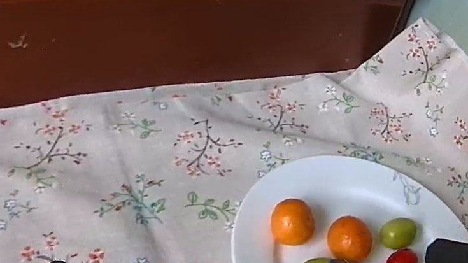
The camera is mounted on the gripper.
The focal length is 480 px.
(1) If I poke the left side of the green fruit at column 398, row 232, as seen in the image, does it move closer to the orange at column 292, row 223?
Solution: No.
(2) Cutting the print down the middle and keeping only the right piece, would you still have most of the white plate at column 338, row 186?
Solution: Yes.
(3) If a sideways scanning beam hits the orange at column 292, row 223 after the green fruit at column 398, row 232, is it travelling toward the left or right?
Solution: Left.
